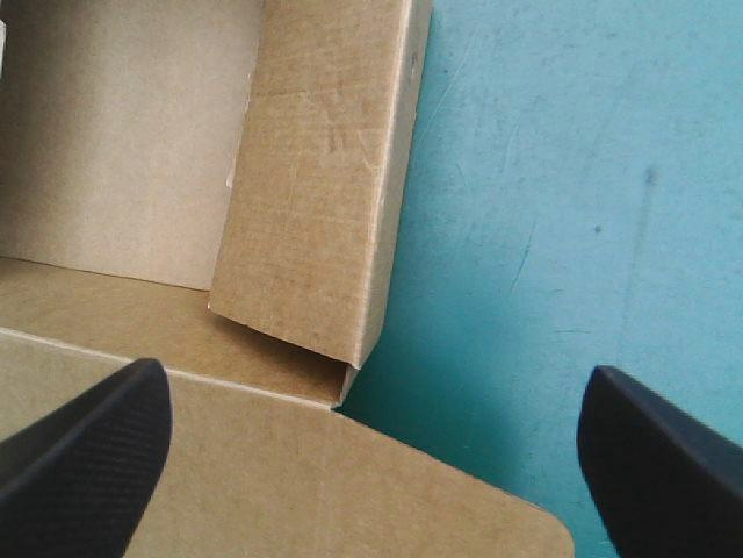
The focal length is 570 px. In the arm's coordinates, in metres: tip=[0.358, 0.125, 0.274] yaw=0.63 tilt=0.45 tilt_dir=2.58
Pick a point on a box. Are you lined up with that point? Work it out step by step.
Box: pixel (124, 138)
Where the gripper would land: (431, 330)
Gap right in the image ≈ -0.177 m
Gap up in the image ≈ 0.104 m
Image right, in the arm's axes = (cos(yaw), sin(yaw)) = (cos(0.63), sin(0.63)) = (0.808, 0.589)
Image up, in the arm's axes = (-sin(yaw), cos(yaw)) = (-0.589, 0.808)
Move = gap right · image right + gap up · image up = -0.177 · (0.808, 0.589) + 0.104 · (-0.589, 0.808) = (-0.204, -0.020) m
New position = tip + move = (0.358, 0.125) + (-0.204, -0.020) = (0.154, 0.105) m
Distance to move = √((-0.204)² + (-0.020)²) = 0.205 m
Lined up (within 0.02 m)? 0.205 ≥ 0.02, so no
